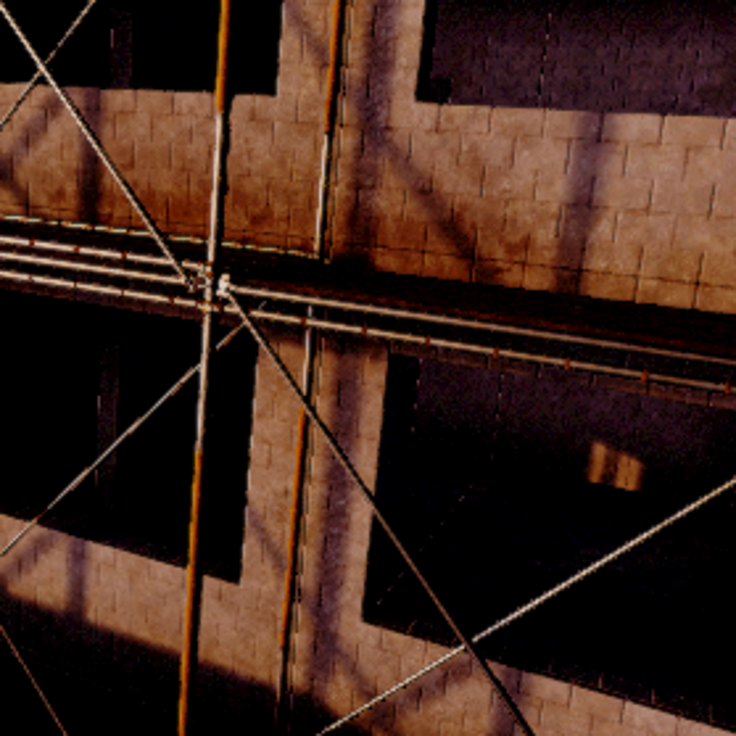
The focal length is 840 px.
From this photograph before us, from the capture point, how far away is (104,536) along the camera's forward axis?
7.76m

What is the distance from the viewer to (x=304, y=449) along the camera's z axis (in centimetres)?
642

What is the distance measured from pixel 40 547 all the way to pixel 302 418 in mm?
3271

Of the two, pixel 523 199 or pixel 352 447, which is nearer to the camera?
pixel 523 199

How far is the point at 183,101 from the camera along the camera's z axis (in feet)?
21.5

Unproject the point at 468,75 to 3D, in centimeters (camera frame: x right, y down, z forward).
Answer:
(157, -473, 1360)

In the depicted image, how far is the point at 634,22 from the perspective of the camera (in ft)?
41.6

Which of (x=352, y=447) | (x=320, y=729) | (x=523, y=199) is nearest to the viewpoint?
(x=523, y=199)

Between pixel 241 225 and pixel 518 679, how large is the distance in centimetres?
403

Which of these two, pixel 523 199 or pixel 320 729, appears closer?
pixel 523 199

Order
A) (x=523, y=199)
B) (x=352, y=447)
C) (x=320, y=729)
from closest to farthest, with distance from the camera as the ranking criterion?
(x=523, y=199) < (x=352, y=447) < (x=320, y=729)

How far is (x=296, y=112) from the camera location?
6248 mm

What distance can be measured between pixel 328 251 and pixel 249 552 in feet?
8.58

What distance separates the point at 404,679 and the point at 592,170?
4089 millimetres

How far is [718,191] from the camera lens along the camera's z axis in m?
5.40

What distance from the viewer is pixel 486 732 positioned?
6.58 m

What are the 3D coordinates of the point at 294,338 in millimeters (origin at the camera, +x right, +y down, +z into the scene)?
(-596, -235, 6573)

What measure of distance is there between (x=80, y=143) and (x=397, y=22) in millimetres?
2891

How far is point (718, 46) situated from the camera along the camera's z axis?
12.4m

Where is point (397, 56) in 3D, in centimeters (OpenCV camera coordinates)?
(19, -220, 593)

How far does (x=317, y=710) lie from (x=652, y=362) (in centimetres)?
394

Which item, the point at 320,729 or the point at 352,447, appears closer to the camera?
the point at 352,447

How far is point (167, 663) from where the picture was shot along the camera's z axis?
755 centimetres
